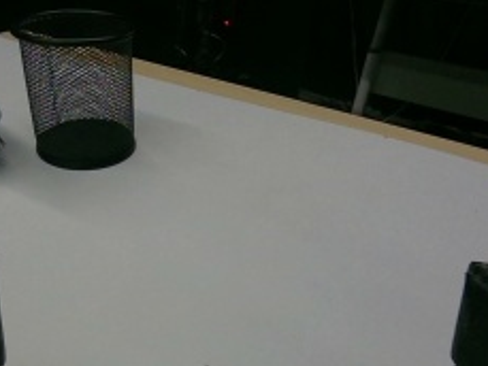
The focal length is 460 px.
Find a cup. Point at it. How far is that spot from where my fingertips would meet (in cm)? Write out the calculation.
Where the fingertips would meet: at (220, 281), depth ≈ 11.2 cm
Cup: at (73, 73), depth ≈ 31.9 cm
Ahead = object depth - fingertip depth = 31.9 - 11.2 = 20.7 cm
Right of the fingertips ≈ -8.5 cm
Down from the fingertips ≈ -12.9 cm
Total distance = √(ahead² + right² + down²) = √(20.7² + (-8.5)² + (-12.9)²) = 25.8 cm
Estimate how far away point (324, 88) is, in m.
1.808
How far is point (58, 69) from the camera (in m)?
0.316
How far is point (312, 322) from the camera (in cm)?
25.0
